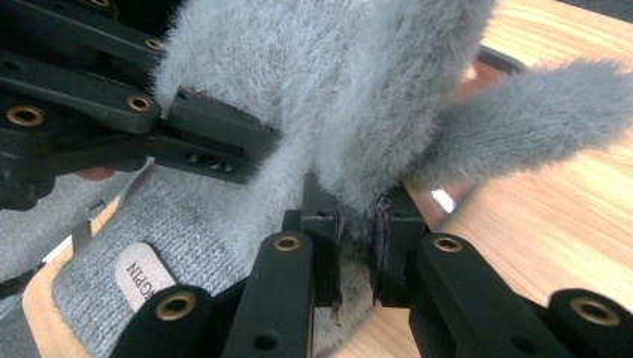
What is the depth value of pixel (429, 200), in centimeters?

The camera is 26.6 cm from pixel (429, 200).

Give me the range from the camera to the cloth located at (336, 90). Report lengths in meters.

Roughly 0.082 m.

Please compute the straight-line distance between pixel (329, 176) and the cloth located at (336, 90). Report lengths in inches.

Around 0.9 in.

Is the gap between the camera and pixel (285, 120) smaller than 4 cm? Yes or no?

No.

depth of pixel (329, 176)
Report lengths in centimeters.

8.4 cm from the camera.

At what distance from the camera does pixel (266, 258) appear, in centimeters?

That's 6.1 cm.

